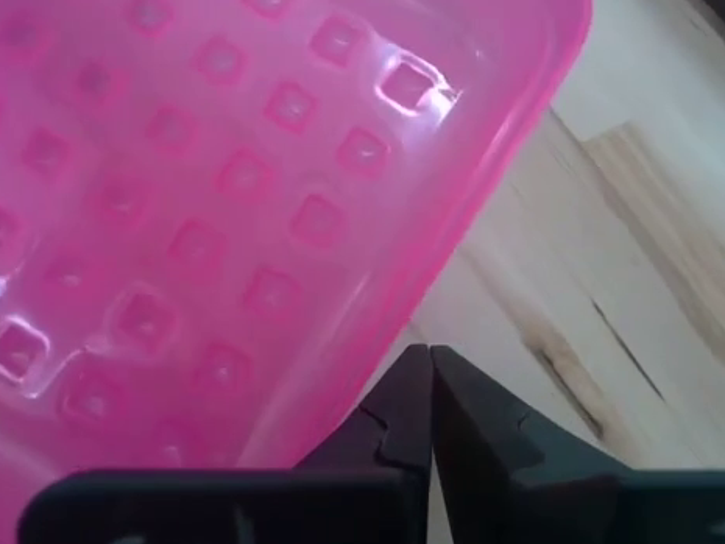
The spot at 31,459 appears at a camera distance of 9.8 cm.
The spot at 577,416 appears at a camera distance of 11.8 cm.
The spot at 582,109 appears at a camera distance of 15.9 cm.
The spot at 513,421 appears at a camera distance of 6.9 cm.
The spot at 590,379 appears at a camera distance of 12.3 cm.
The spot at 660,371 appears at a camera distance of 12.6 cm.
